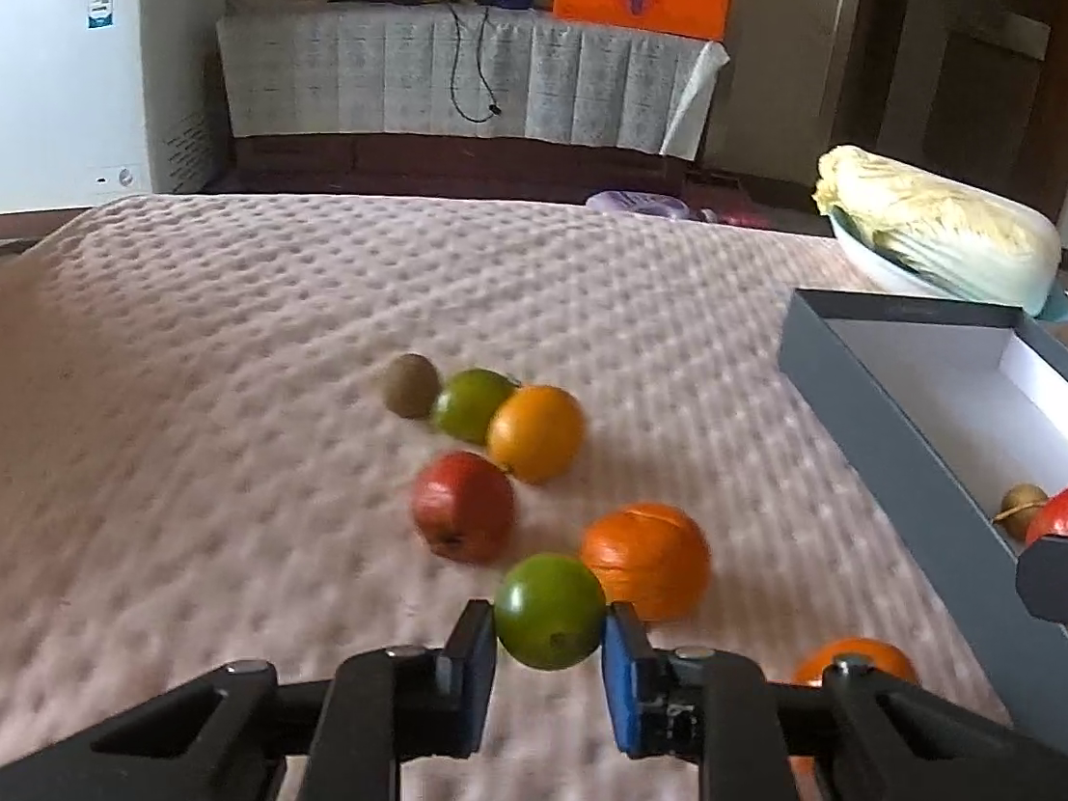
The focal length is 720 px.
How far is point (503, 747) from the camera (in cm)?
18.2
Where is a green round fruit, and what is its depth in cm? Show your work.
Location: (549, 605)
Edge pixels: (549, 553), (549, 670)
Size in pixels = 670 - 553 = 117 px
Real size ~ 2.5 cm
Distance from the camera = focal length * real size / size in pixels = 720 * 2.5 / 117 = 15.4 cm
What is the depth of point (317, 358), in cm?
31.9
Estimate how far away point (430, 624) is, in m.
0.211
